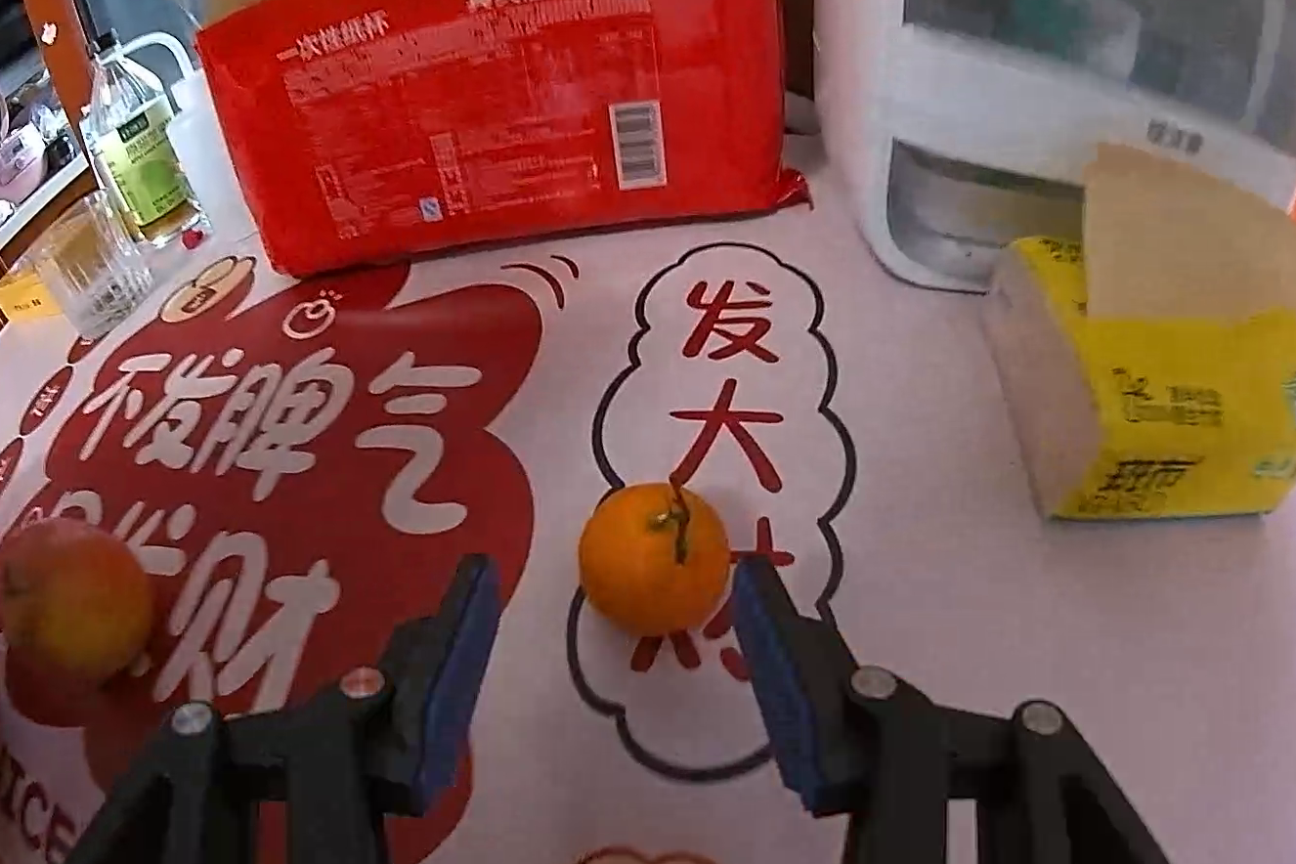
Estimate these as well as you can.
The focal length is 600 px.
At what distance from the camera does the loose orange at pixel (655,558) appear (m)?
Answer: 0.139 m
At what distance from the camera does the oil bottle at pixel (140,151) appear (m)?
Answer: 0.332 m
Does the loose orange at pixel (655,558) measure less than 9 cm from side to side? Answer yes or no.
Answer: yes
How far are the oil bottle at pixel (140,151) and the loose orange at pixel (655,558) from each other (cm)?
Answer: 50.0 cm
